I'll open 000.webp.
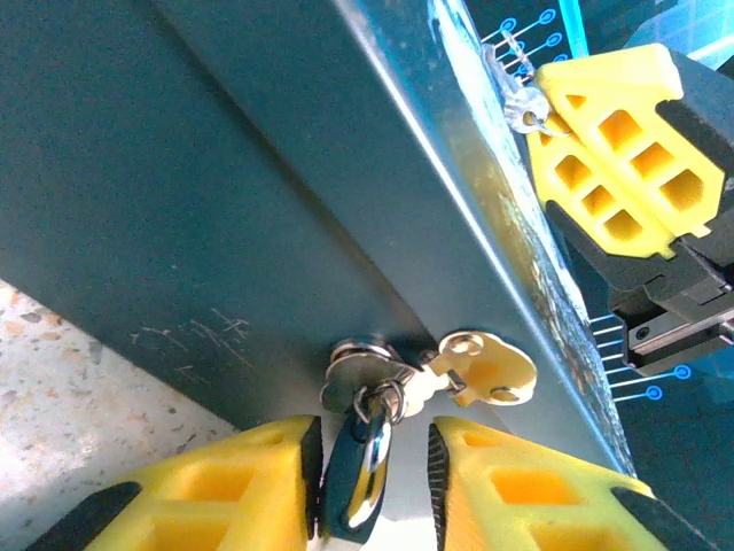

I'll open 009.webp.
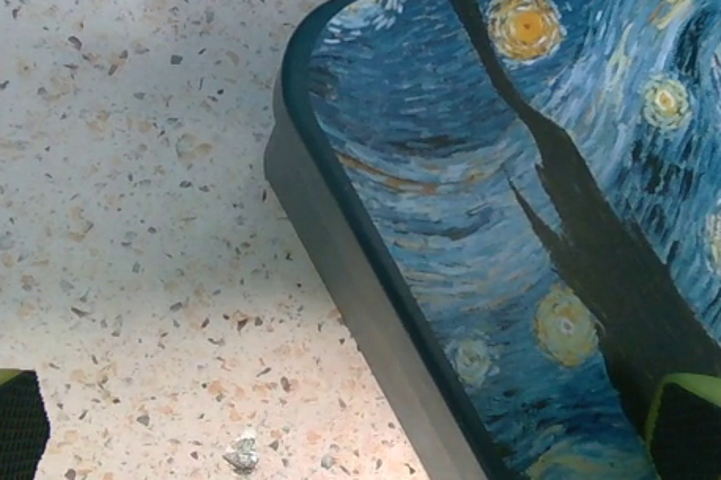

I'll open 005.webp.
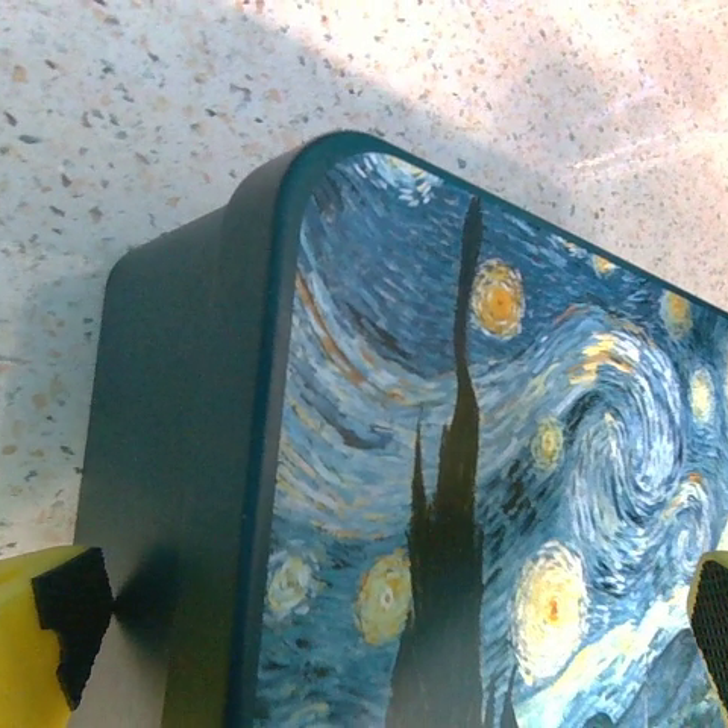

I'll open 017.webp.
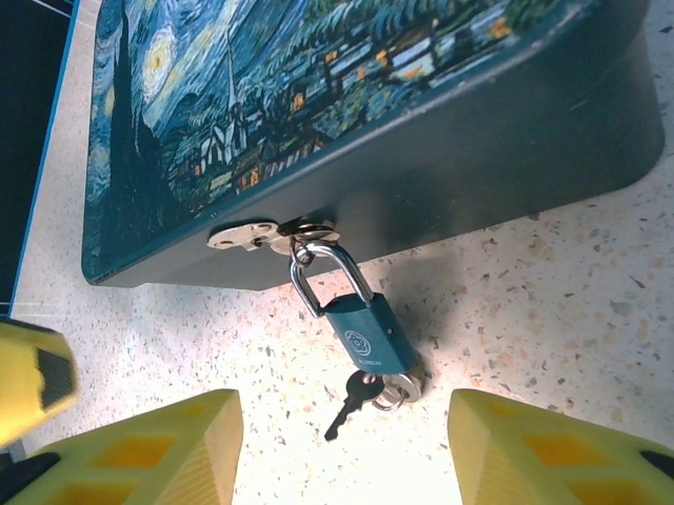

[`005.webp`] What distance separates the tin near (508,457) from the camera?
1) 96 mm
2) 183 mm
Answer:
1)
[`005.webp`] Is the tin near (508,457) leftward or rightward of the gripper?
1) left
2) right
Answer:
2)
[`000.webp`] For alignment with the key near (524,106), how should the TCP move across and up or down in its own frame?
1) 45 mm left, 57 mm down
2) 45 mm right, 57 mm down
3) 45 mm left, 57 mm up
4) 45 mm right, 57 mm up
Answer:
4)
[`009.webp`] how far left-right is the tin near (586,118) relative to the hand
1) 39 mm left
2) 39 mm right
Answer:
2)
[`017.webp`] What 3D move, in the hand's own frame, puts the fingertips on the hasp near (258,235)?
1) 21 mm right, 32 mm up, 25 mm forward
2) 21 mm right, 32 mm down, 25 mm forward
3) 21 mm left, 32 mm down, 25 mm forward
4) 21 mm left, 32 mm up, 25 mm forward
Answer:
4)
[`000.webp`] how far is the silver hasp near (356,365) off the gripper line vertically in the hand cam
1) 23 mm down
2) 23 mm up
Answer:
2)
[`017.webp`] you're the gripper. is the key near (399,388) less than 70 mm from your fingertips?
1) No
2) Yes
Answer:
2)
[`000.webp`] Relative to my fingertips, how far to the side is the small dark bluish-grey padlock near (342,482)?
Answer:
5 mm left
